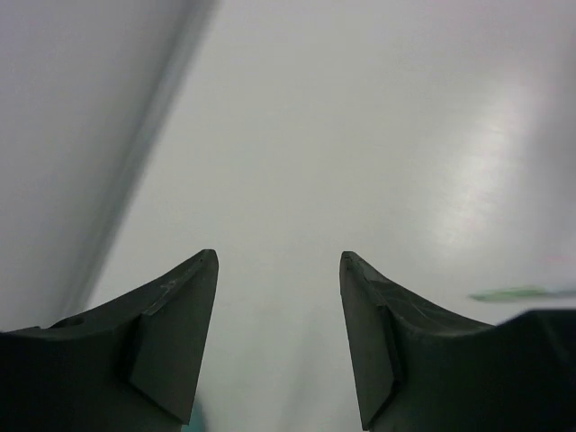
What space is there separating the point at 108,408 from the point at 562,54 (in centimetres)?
39.9

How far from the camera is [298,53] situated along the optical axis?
412 mm

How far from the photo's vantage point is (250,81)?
0.431 metres

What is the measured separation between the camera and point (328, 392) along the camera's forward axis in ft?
1.023

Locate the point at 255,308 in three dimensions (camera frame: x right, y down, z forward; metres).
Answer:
(-0.036, 0.089, 0.358)

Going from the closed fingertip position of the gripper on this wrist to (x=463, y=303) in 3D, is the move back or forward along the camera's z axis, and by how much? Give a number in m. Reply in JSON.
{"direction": "forward", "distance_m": 0.137}

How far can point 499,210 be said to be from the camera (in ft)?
0.958

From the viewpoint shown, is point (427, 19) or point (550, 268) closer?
point (550, 268)

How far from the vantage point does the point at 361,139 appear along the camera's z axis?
0.356 metres

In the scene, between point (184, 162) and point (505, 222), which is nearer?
point (505, 222)

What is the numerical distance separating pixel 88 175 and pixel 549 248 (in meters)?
0.474

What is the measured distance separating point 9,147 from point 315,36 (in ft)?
1.130

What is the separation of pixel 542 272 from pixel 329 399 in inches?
8.01

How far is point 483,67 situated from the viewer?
0.324 meters

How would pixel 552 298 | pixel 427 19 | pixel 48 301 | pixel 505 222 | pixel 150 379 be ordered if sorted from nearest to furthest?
pixel 150 379
pixel 552 298
pixel 505 222
pixel 427 19
pixel 48 301

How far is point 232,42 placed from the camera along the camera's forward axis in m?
0.460

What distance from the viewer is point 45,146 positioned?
0.368m

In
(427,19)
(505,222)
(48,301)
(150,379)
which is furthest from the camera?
(48,301)

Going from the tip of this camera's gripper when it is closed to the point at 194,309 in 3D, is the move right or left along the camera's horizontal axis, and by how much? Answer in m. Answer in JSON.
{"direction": "left", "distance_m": 0.026}

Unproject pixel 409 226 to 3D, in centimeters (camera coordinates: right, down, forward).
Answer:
(10.8, 0.5, 31.7)

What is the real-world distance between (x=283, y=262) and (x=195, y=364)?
23.9 centimetres

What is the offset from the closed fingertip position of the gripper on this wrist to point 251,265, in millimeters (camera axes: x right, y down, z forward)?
(-35, 30, 222)

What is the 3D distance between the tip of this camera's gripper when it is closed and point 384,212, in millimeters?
205

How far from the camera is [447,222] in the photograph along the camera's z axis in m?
0.306

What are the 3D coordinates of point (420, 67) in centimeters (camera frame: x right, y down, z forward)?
(13.0, -15.3, 34.8)

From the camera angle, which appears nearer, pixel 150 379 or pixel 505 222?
pixel 150 379

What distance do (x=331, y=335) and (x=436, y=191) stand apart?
16.2 centimetres
